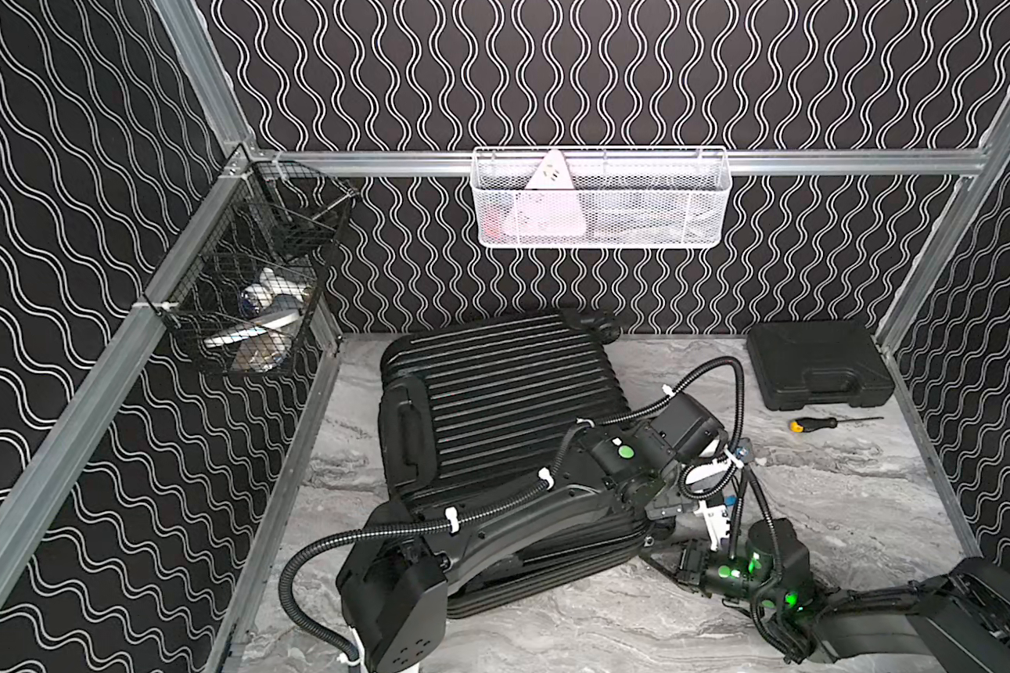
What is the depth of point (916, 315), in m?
1.177
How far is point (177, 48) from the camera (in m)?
0.802
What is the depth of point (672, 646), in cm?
84.5
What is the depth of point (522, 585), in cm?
81.7
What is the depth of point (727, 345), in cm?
121.7
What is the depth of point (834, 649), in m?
0.637
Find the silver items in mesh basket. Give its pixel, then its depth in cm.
(271, 306), 87.6 cm
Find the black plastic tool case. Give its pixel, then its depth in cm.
(832, 361), 109.8 cm
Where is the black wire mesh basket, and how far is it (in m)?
(239, 296), 0.853 m
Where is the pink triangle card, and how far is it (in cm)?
(550, 206), 87.5 cm
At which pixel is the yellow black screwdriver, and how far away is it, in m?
(802, 425), 1.063 m
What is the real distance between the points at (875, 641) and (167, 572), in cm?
86.6
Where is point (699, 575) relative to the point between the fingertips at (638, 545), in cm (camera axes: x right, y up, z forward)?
7.0, -1.8, -8.0
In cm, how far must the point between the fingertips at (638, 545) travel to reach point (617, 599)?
11.1
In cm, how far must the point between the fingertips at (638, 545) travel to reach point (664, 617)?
12.9
